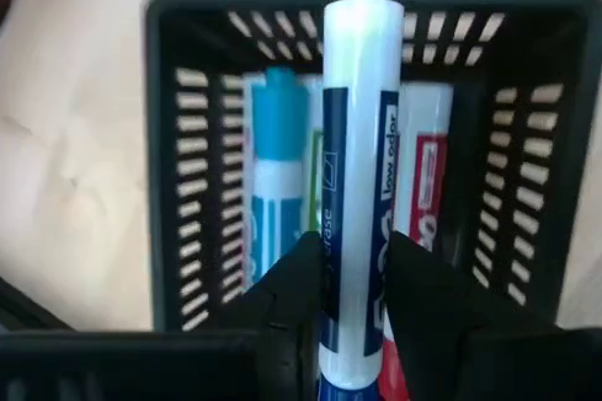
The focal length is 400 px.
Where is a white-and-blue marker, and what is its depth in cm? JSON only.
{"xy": [363, 20], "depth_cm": 8.3}
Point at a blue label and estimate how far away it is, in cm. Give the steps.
Position in the image: (334, 95)
Edge pixels: (332, 349), (335, 89)
Apparent size = sqrt((335 - 332)**2 + (349 - 89)**2) = 260 px
Real size ~ 6.2 cm
Distance = focal length * real size / apparent size = 400 * 6.2 / 260 = 9.5 cm
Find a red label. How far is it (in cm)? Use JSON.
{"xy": [432, 143], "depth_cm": 12.9}
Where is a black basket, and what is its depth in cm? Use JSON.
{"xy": [522, 68], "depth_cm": 11.2}
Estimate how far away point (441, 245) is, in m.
0.148
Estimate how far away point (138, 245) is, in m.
0.183
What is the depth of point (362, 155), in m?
0.088
